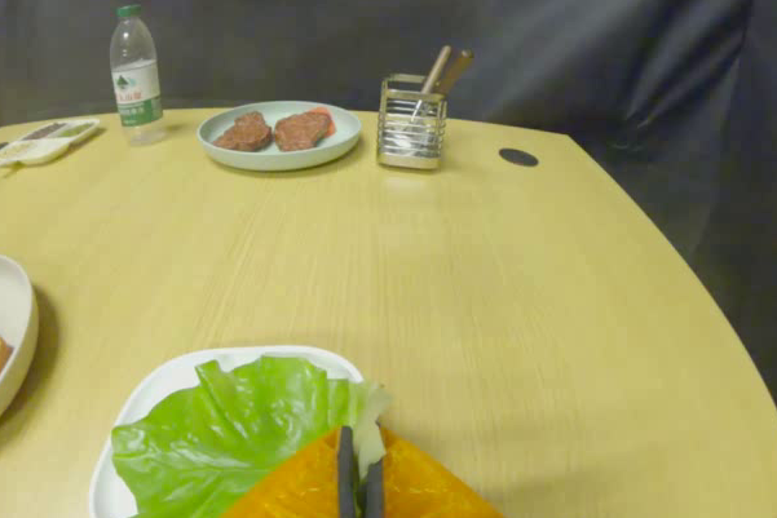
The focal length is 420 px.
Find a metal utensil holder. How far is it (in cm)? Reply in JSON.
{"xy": [413, 123], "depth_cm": 44.9}
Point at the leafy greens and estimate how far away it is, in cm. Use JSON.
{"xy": [216, 435], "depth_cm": 16.5}
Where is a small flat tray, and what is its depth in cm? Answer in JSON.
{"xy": [45, 141], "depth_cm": 52.1}
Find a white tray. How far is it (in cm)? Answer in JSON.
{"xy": [138, 403], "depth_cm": 20.1}
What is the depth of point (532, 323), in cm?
29.1
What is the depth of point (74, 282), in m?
0.302
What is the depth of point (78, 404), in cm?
20.8
